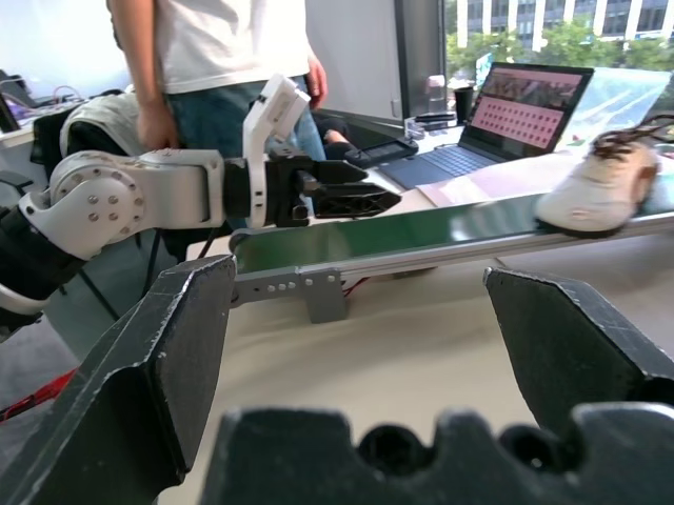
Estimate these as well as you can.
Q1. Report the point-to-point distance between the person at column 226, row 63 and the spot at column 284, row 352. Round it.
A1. 0.71 m

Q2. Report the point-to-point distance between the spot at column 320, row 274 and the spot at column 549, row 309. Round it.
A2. 0.30 m

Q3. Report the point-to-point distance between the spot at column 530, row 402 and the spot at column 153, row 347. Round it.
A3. 0.07 m

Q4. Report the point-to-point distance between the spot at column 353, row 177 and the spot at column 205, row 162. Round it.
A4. 0.13 m

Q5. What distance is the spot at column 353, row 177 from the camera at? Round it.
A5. 0.38 m

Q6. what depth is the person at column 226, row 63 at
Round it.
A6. 0.86 m

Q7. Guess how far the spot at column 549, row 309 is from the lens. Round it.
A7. 0.08 m

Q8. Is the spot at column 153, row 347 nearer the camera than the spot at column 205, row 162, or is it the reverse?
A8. the spot at column 153, row 347

